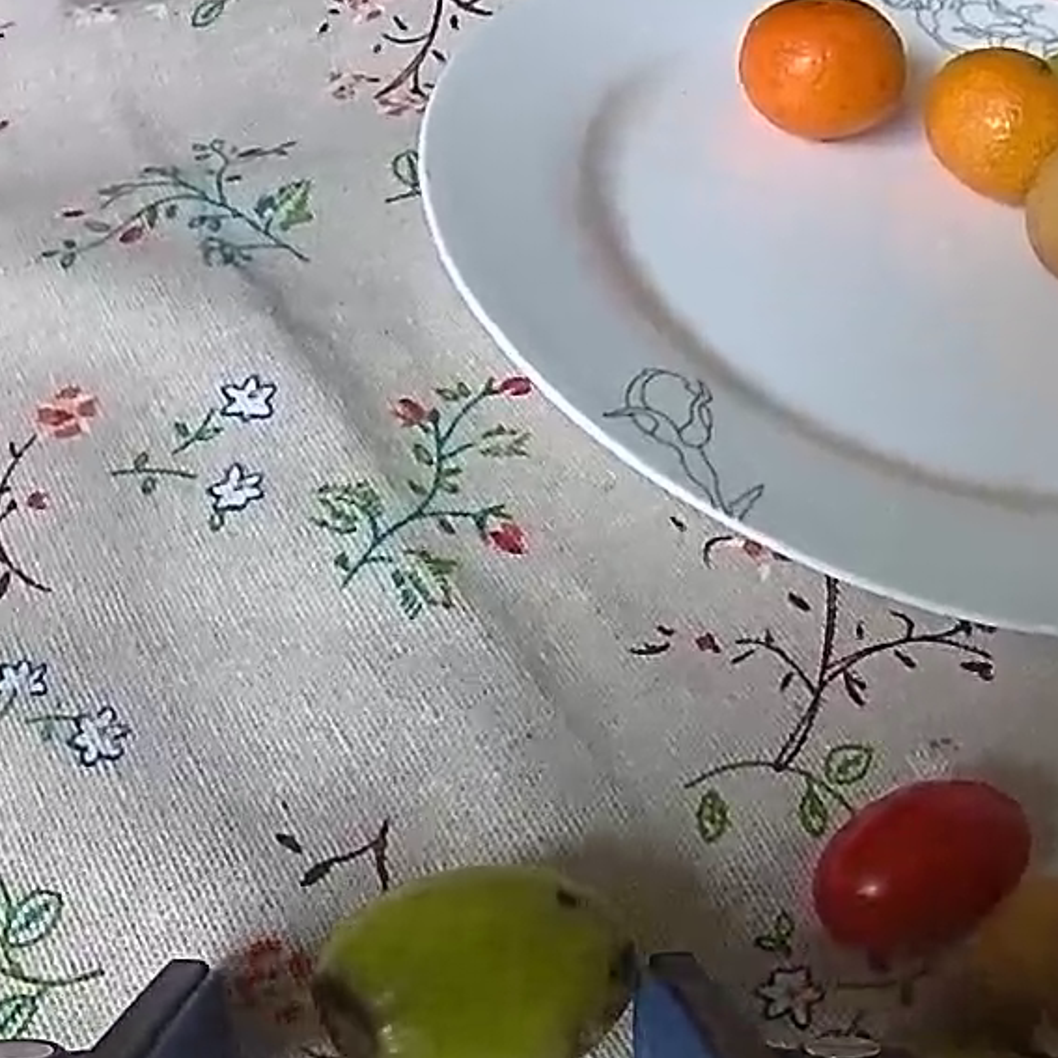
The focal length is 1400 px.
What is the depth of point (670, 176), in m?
0.256
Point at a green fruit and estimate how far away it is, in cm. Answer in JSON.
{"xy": [484, 980], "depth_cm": 14.9}
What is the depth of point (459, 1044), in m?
0.149
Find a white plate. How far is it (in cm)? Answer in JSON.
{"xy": [835, 348], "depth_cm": 23.0}
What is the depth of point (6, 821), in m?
0.180
